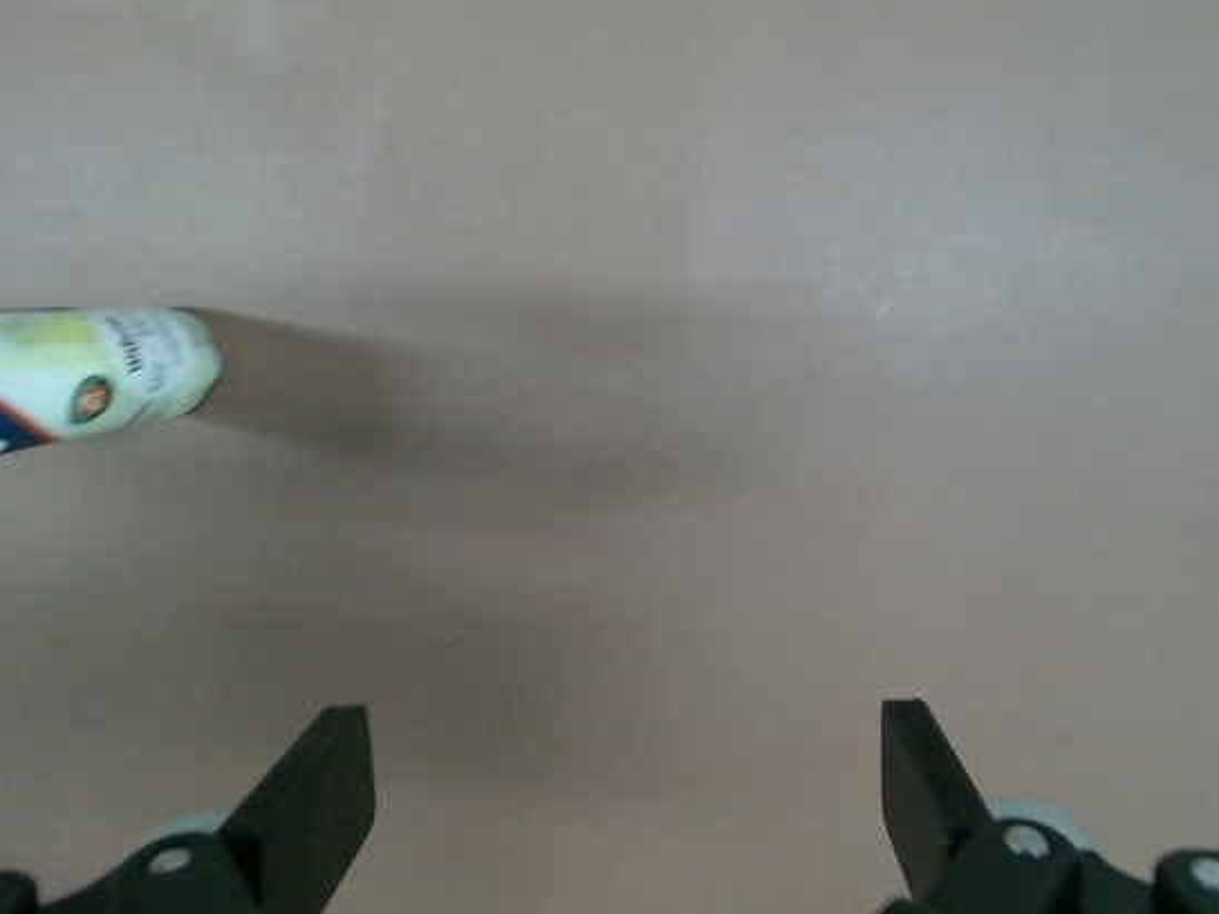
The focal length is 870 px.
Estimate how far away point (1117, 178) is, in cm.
50.0
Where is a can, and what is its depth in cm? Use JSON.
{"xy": [48, 375], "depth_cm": 42.9}
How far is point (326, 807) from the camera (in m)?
0.130
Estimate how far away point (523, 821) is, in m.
0.597
